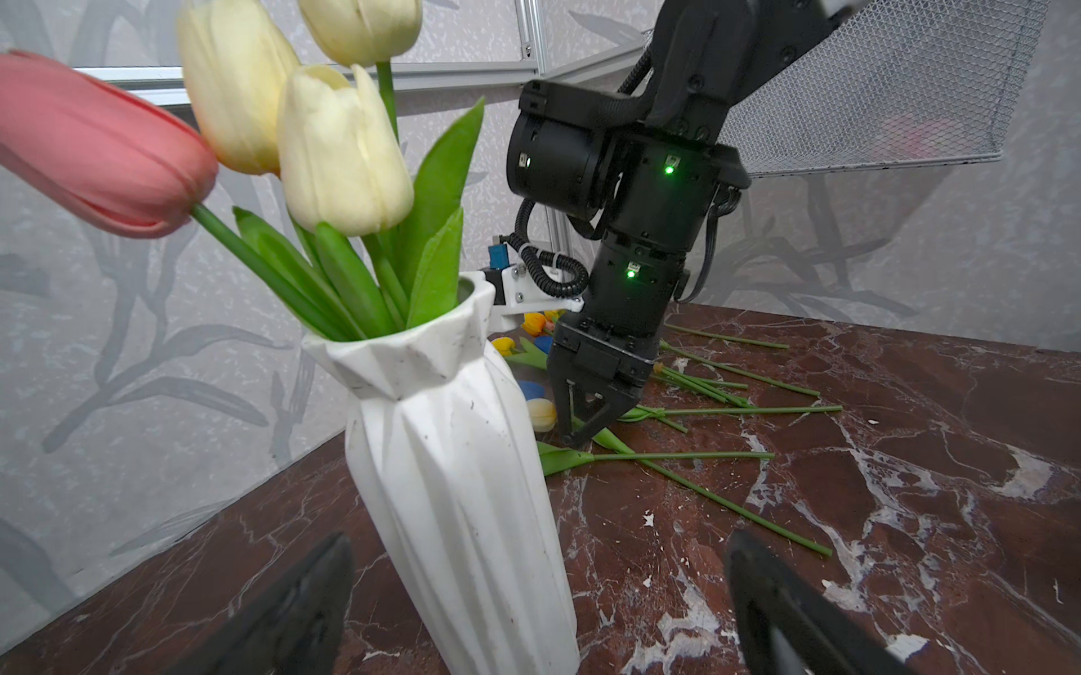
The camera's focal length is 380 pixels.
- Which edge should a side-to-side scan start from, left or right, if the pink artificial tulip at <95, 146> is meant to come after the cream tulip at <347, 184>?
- right
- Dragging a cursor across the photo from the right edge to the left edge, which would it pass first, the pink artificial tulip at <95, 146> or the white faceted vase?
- the white faceted vase
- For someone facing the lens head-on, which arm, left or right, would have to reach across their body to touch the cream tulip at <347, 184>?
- left
